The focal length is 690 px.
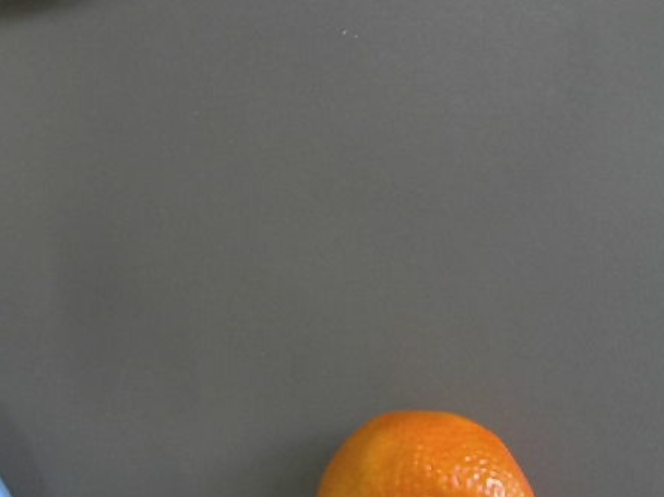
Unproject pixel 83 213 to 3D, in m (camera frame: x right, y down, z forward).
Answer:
(-0.100, -0.014, 0.282)

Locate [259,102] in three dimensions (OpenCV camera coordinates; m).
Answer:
(-0.029, -0.058, 0.278)

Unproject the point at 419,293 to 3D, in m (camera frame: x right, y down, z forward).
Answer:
(0.033, 0.017, 0.259)

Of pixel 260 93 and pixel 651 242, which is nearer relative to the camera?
pixel 651 242

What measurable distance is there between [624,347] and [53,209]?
22.7 centimetres

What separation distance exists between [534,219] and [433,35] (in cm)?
8.2

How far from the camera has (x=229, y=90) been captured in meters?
0.28

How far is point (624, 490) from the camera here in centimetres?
23.9

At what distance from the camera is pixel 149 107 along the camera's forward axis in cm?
28.5

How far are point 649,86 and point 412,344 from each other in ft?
0.43

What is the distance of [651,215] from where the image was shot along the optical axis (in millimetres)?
250

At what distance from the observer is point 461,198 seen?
0.857 feet

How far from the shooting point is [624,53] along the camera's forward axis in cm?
25.9

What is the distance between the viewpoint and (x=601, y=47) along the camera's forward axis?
10.28 inches

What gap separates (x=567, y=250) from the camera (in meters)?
0.25

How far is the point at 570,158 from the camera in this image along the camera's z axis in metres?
0.26

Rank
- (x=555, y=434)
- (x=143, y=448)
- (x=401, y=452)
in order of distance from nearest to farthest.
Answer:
(x=401, y=452), (x=555, y=434), (x=143, y=448)

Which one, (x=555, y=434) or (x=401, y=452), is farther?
(x=555, y=434)

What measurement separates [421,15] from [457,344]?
12.8 centimetres

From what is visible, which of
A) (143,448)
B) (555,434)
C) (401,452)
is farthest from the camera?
(143,448)

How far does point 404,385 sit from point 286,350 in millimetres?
47

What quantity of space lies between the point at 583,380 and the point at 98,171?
0.670ft
